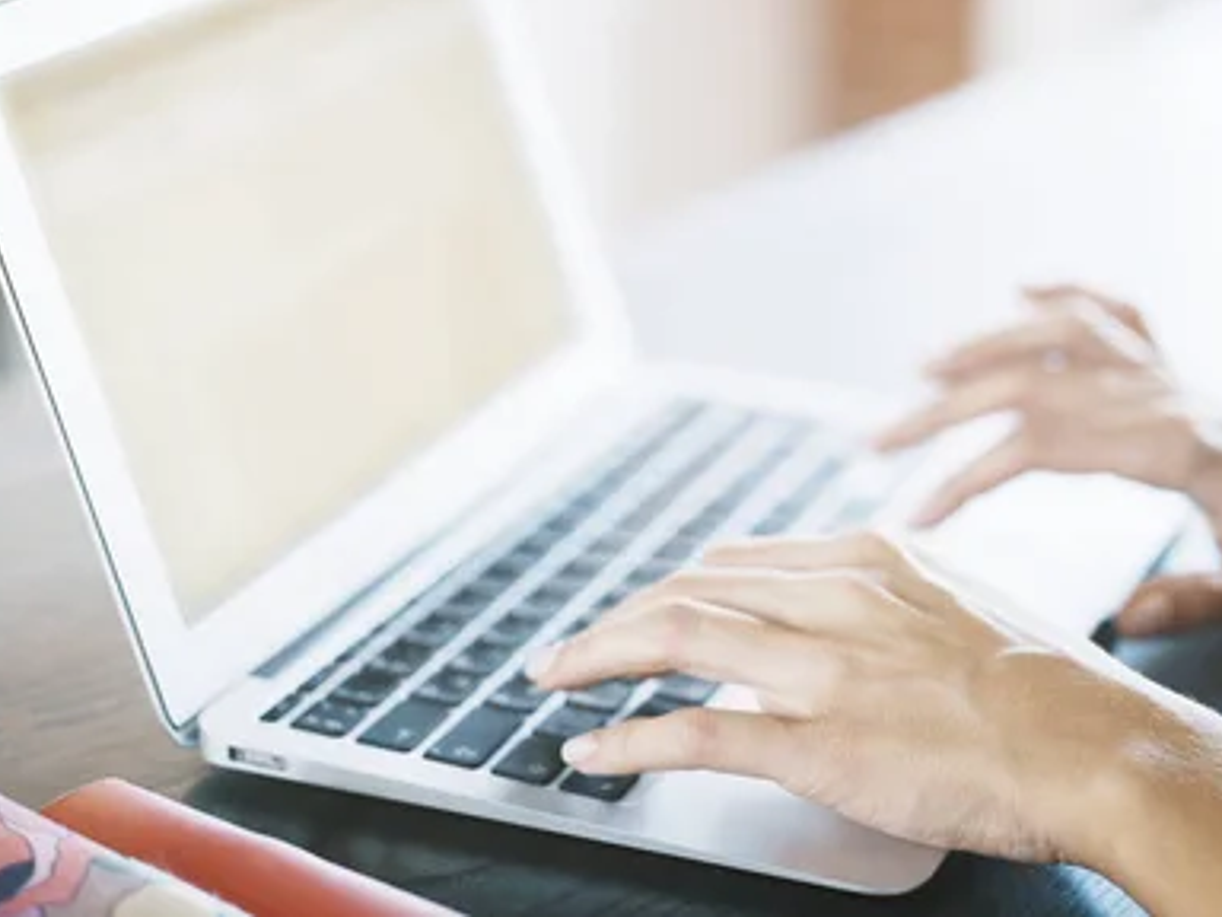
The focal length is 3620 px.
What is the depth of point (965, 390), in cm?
112.3
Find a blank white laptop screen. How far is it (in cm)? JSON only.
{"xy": [287, 246], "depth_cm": 102.0}
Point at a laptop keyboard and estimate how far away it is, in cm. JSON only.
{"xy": [568, 587], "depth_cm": 102.8}
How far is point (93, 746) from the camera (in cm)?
97.3
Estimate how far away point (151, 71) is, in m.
0.981
